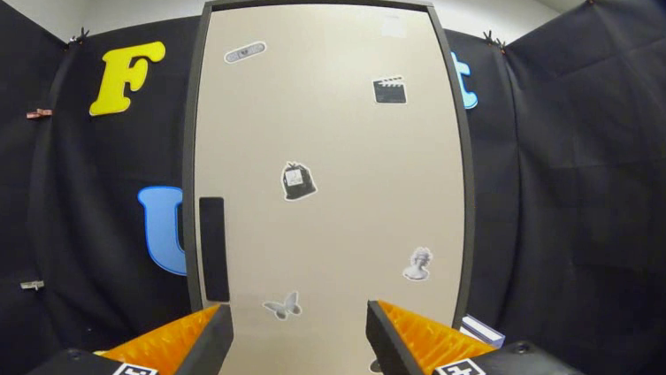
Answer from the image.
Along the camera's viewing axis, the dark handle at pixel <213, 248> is 31 centimeters out.
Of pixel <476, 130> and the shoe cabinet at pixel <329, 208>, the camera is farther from pixel <476, 130>.
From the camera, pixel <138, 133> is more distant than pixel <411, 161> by 42 centimeters.
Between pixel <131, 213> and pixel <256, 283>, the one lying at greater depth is pixel <131, 213>.
